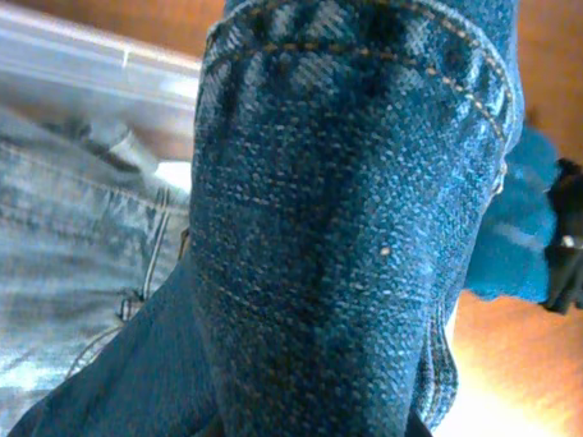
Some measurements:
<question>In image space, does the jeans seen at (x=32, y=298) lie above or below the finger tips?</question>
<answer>Above.</answer>
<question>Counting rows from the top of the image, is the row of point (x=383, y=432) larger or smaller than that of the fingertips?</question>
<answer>Larger.</answer>
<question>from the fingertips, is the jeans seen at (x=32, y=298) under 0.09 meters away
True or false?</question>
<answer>False.</answer>
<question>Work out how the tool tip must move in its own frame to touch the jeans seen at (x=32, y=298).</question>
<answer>Left by 0.163 meters / down by 0.065 meters / forward by 0.122 meters.</answer>
